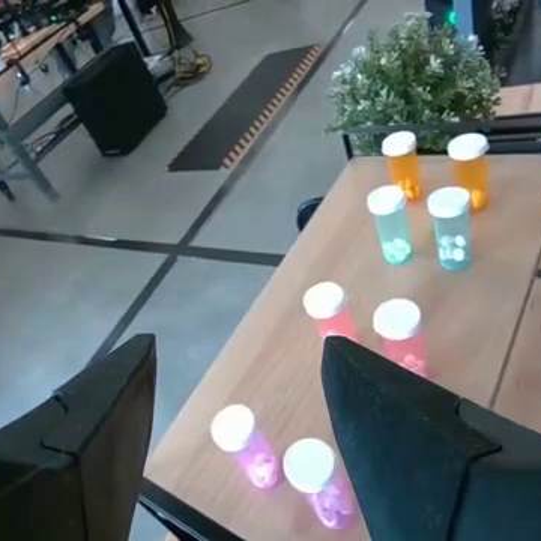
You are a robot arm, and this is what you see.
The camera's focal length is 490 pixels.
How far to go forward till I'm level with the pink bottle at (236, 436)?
It's 0.128 metres.
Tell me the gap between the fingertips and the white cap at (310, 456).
Approximately 0.162 metres.
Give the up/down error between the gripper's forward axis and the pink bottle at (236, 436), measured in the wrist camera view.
Around 0.123 metres down, I think.
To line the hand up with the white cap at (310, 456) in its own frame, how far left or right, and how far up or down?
You'd move 0.043 metres right and 0.116 metres down.
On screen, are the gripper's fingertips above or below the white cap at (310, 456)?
In the picture, the gripper's fingertips are above the white cap at (310, 456).
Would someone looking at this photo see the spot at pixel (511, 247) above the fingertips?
Yes.
